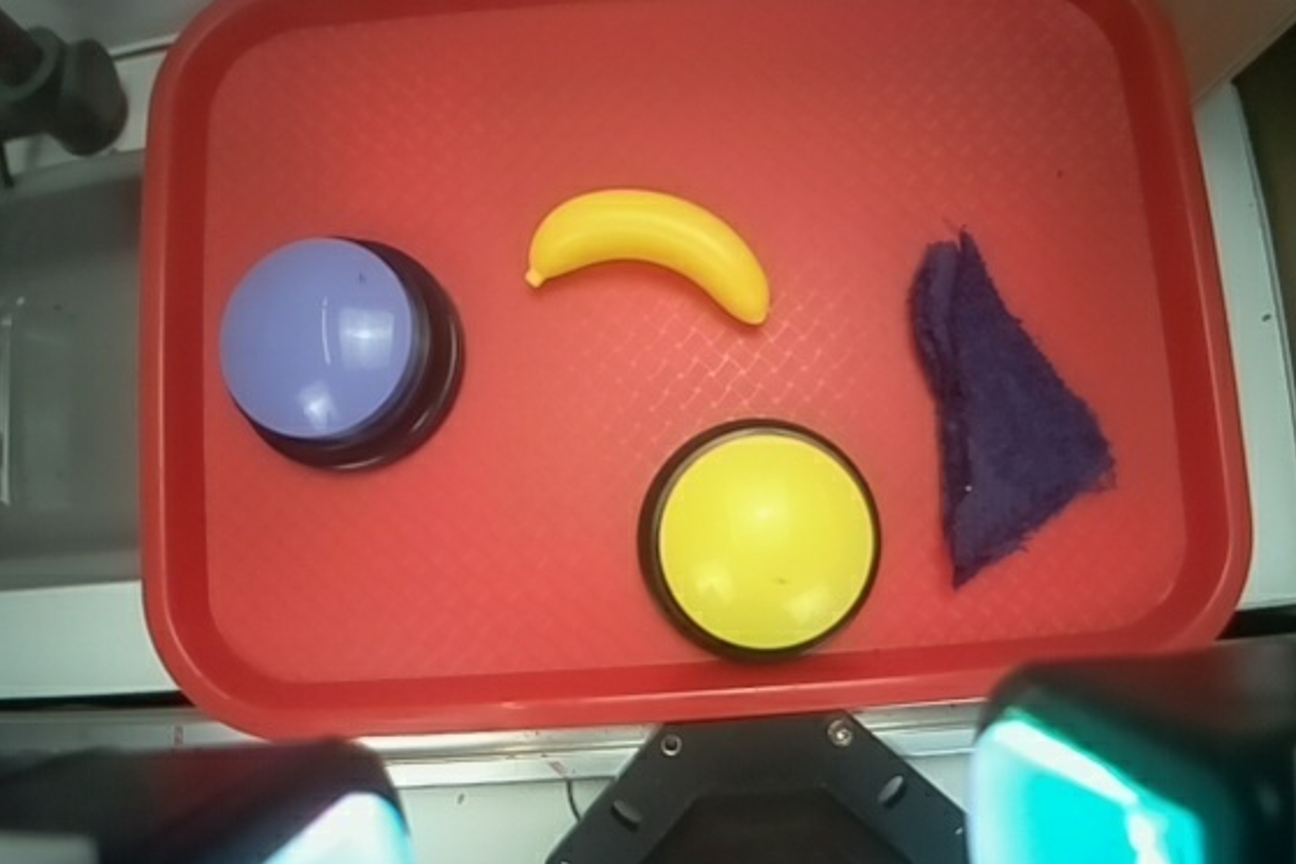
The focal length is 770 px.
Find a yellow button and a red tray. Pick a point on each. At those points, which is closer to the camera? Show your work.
Yellow button: pixel (761, 538), depth ~ 25.2 cm
Red tray: pixel (578, 105), depth ~ 29.4 cm
Compare the depths: 25.2 < 29.4
Closer to the camera: yellow button
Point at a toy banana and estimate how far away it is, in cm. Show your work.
Position in the image: (652, 246)
Edge pixels: (540, 228), (763, 269)
Apparent size = sqrt((763 - 540)**2 + (269 - 228)**2) = 227 px
Physical size ~ 8.1 cm
Distance = focal length * physical size / apparent size = 770 * 8.1 / 227 = 27.5 cm
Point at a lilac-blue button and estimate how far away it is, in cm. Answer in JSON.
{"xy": [328, 346], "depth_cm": 25.4}
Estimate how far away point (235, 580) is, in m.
0.28
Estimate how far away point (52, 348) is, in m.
0.29
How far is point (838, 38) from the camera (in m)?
0.30
